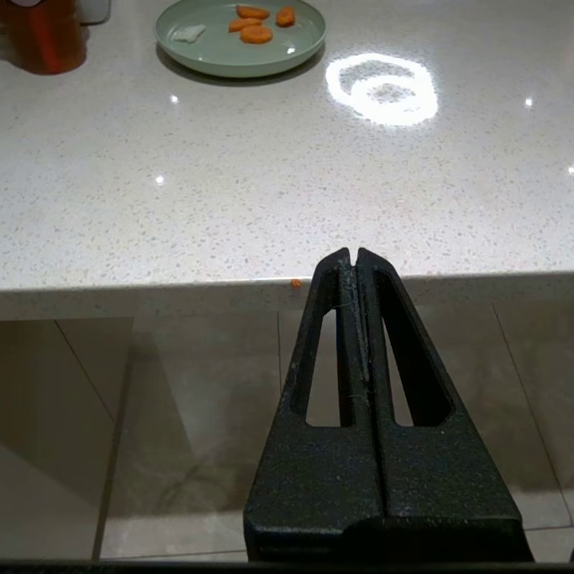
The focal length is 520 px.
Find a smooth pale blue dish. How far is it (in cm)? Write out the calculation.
Location: (222, 57)
Opposite edges: (157, 39), (324, 39)
Size in the image = 324 - 157 = 167 px
Real size ≈ 18.7 cm
Depth = focal length × real size / size in the image = 520 × 18.7 / 167 = 58.2 cm
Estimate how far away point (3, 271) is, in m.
0.38
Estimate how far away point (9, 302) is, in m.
0.37
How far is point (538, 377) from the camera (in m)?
1.32
